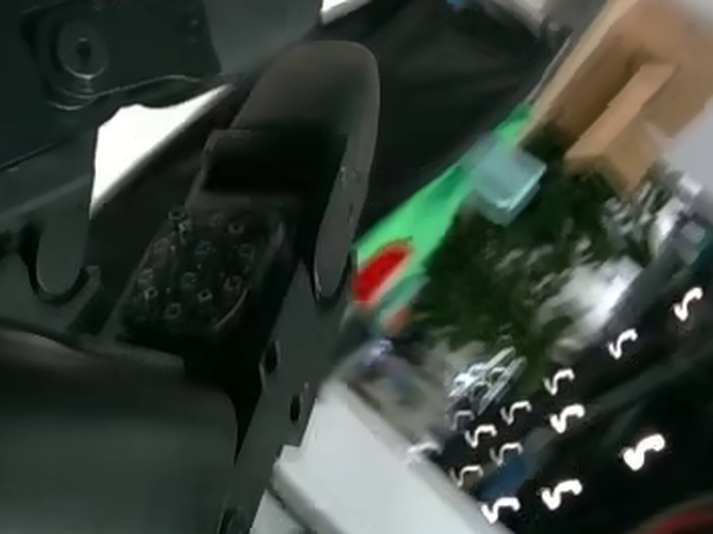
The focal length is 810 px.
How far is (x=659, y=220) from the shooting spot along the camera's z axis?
3.92m

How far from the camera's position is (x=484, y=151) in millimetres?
1055

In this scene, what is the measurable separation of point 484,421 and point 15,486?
17.310 ft

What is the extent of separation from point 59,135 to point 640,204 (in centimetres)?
401.8

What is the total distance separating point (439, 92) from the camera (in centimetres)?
101.0

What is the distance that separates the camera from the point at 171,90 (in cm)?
10.4

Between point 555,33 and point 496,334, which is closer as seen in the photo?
point 555,33

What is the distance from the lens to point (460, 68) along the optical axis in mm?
1027

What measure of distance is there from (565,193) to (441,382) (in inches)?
61.13

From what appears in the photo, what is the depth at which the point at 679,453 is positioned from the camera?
4856 mm

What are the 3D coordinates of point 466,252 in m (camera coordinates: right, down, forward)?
(0.473, -0.068, 3.631)

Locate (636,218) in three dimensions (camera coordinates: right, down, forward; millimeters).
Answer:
(1280, -232, 3870)

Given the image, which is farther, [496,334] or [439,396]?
[439,396]

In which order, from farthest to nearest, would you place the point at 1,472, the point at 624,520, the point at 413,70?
the point at 624,520
the point at 413,70
the point at 1,472

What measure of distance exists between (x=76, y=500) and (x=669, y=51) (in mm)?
2102

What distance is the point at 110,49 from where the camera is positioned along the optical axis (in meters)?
0.10

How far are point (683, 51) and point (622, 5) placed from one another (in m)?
0.23

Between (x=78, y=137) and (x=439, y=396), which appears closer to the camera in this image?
(x=78, y=137)

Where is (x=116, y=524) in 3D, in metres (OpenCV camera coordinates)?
(-0.027, 0.030, 0.091)

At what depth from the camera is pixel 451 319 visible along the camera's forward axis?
3.66 m

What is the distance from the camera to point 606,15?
1822 mm

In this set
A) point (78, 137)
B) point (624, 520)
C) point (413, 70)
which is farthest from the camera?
point (624, 520)

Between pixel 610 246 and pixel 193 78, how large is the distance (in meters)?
3.87
